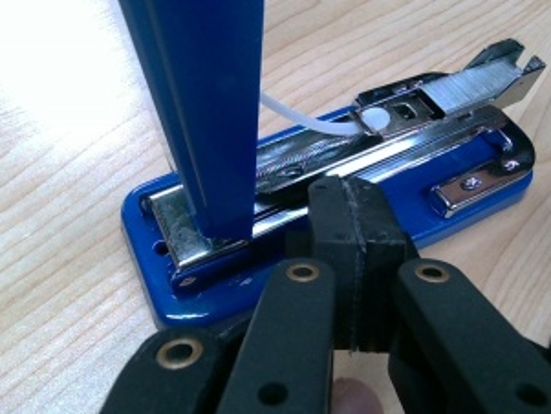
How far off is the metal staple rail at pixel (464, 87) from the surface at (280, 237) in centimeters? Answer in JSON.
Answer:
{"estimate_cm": 7.1}
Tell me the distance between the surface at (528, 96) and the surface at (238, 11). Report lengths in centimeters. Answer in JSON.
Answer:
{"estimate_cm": 16.9}
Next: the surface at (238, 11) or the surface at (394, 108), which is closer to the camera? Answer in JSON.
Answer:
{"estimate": "surface at (238, 11)"}
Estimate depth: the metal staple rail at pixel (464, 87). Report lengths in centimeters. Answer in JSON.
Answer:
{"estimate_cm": 11.3}
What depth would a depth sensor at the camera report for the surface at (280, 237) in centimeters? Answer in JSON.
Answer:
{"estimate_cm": 9.7}
